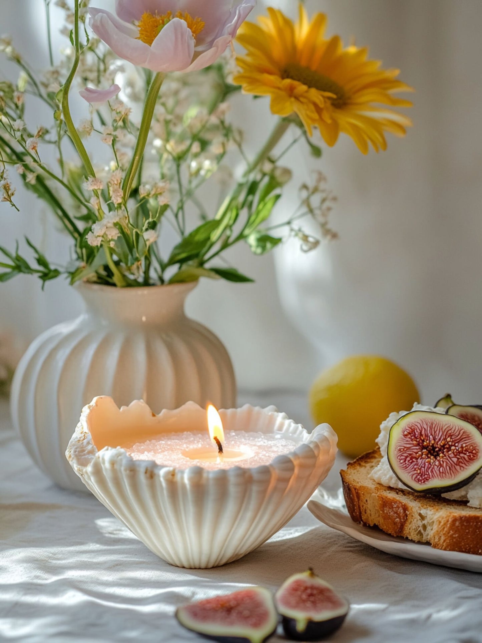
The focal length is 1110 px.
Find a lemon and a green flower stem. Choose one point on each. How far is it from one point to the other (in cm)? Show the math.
Lemon: pixel (361, 398), depth ≈ 72.8 cm
Green flower stem: pixel (142, 132), depth ≈ 58.4 cm
Offset across the image ≈ 19.9 cm
Depth offset = 72.8 − 58.4 = 14.4 cm
Distance = √(offset across the image² + depth offset²) = √(19.9² + 14.4²) = 24.6 cm
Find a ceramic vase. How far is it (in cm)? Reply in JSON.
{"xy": [115, 366], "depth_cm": 65.1}
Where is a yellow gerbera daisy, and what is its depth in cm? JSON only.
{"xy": [320, 79], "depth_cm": 68.6}
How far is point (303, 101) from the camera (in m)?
0.64
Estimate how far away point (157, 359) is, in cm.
65.8
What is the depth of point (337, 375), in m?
0.75
